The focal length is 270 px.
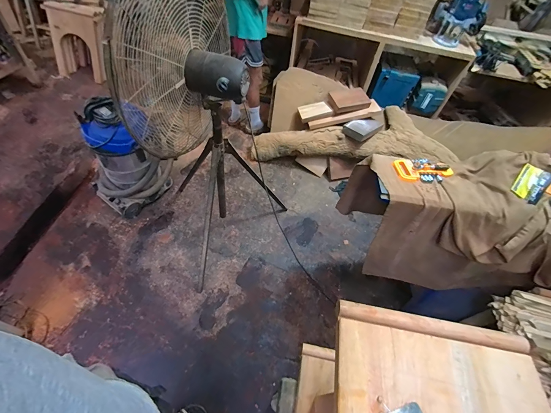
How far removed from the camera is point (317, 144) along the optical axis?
2.15 meters

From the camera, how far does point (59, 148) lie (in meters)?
2.20

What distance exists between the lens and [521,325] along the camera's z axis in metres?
1.04

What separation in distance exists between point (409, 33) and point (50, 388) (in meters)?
2.63

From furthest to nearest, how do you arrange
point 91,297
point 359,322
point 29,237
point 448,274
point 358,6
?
1. point 358,6
2. point 29,237
3. point 91,297
4. point 448,274
5. point 359,322

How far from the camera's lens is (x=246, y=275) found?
5.353 ft

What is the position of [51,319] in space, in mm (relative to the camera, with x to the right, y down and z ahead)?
(-1170, 590, 1395)

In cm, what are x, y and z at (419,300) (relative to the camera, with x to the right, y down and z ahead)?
(76.7, 49.8, 142.0)

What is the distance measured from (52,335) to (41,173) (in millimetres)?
1249

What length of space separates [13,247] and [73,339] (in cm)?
81.7

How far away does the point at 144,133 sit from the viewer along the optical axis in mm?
992

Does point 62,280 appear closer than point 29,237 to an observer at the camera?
Yes

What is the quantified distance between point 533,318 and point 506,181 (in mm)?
545

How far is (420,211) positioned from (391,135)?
1.39 meters

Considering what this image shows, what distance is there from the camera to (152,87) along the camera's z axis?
0.97 m

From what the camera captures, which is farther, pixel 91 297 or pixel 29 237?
pixel 29 237

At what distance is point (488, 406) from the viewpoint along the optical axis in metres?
0.46

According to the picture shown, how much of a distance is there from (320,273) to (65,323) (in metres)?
1.43

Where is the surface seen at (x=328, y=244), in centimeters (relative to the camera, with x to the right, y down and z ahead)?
(37.1, 26.7, 186.9)

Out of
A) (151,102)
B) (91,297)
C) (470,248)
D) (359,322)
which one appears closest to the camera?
(359,322)

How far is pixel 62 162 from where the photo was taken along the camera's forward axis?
7.019 feet

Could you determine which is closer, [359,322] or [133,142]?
[359,322]

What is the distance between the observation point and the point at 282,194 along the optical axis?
2.12 metres
